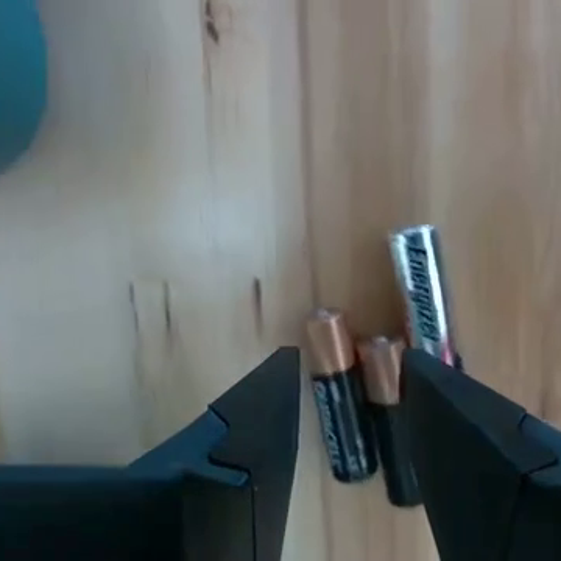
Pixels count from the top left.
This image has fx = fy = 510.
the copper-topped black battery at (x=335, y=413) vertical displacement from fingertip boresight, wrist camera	down: 2.4 cm
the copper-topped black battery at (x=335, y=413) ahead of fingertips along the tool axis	2.1 cm
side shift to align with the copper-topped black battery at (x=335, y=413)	left: 0.3 cm
